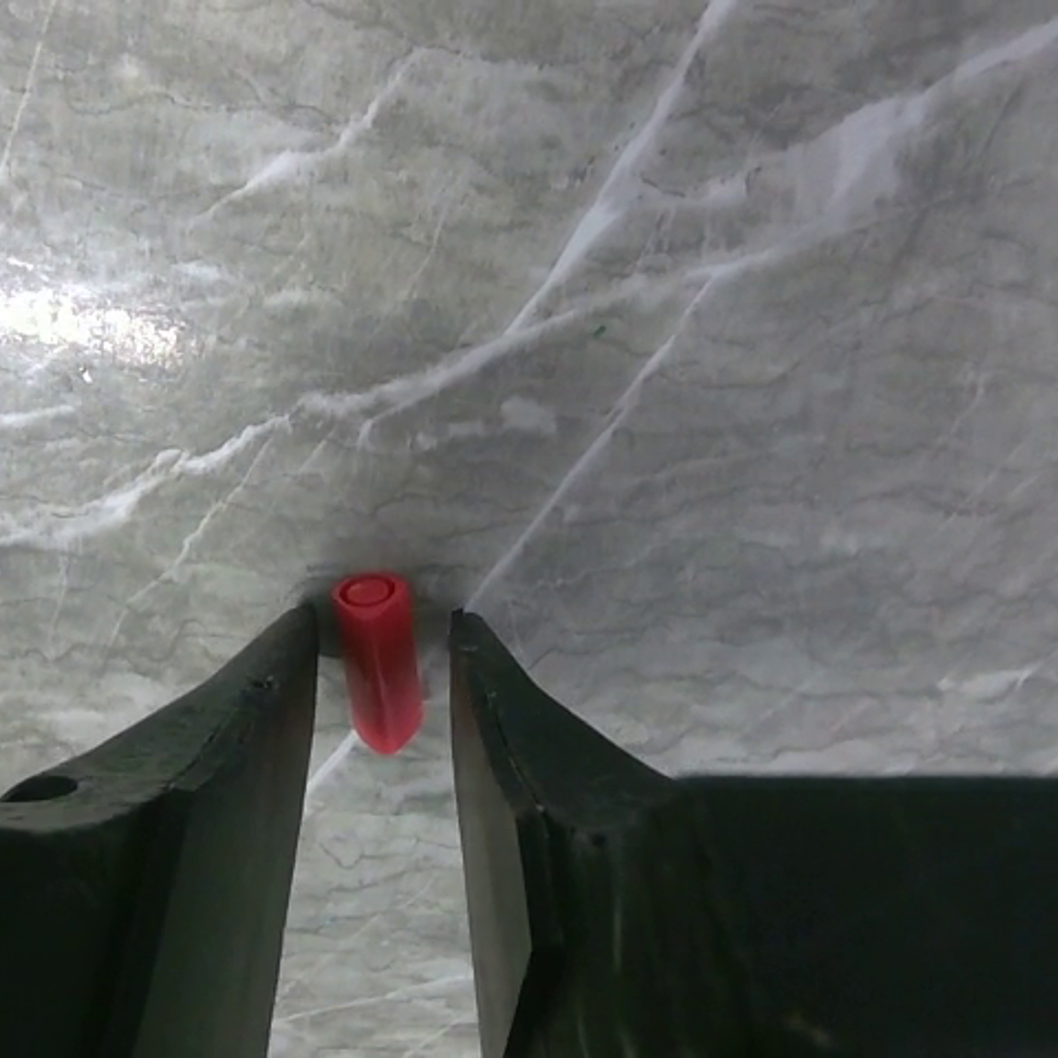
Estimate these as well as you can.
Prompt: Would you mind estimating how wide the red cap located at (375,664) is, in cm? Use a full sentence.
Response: The true width of the red cap located at (375,664) is 1.2 centimetres.

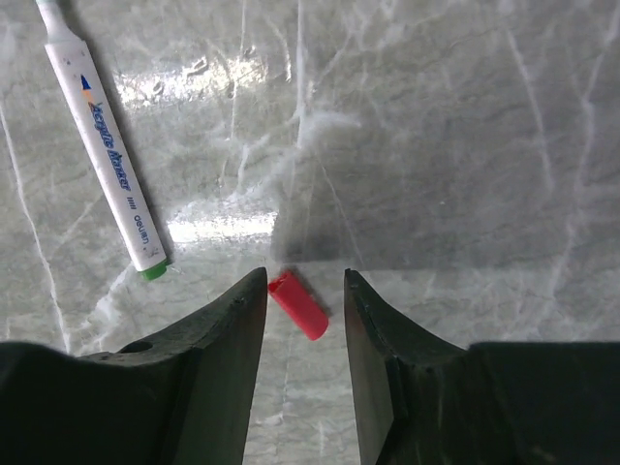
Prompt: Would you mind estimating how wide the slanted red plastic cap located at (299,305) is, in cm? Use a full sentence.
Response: The true width of the slanted red plastic cap located at (299,305) is 1.2 centimetres.

